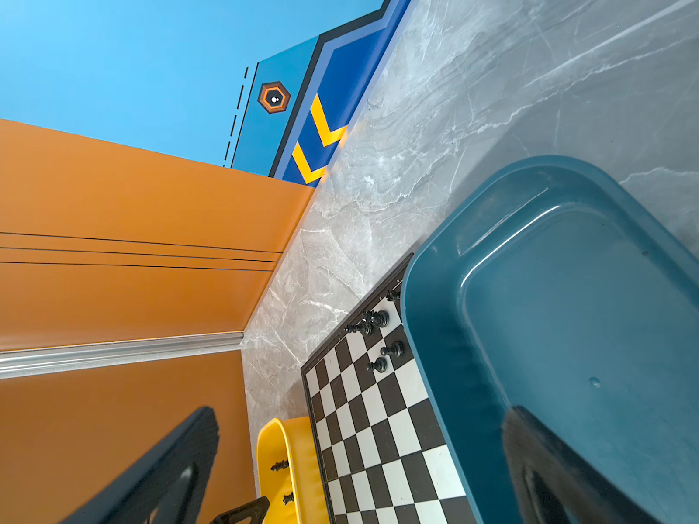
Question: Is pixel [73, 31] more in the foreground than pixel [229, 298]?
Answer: yes

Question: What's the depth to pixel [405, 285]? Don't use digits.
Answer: twenty-five centimetres

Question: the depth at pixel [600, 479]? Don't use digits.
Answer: six centimetres

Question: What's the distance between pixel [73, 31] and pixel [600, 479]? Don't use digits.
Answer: fifty-two centimetres

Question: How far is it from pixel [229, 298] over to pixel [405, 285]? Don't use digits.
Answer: sixty-six centimetres

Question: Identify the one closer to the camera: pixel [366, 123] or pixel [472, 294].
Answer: pixel [472, 294]

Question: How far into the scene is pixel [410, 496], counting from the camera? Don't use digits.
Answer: twenty-nine centimetres

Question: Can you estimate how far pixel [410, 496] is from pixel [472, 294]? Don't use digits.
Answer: twenty centimetres

